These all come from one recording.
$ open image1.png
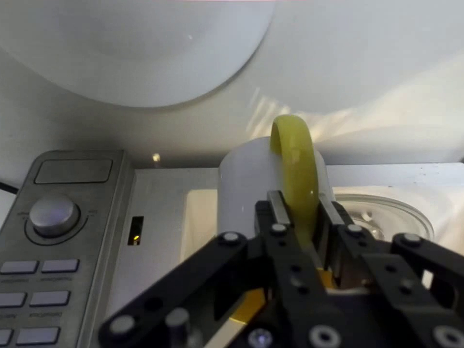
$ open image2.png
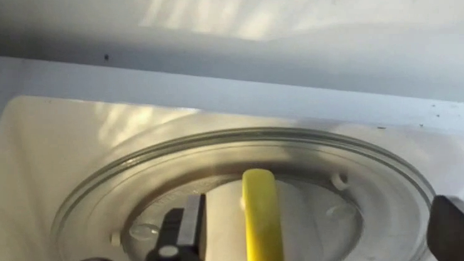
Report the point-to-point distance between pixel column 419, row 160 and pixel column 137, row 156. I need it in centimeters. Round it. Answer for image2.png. Around 16cm.
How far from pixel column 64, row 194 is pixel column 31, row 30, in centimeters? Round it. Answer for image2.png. Around 10cm.
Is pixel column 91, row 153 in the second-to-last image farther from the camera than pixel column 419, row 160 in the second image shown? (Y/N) Y.
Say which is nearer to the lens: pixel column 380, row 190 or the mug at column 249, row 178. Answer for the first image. The mug at column 249, row 178.
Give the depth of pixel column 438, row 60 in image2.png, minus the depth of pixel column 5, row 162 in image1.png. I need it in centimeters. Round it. -7cm.
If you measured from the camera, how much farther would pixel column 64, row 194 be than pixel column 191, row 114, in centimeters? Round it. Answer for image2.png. Around 3cm.
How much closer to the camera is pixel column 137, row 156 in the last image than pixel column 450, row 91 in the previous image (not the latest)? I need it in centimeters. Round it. 6cm.
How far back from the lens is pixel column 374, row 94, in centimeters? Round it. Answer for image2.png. Around 26cm.
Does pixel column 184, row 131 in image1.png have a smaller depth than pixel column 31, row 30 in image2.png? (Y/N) N.
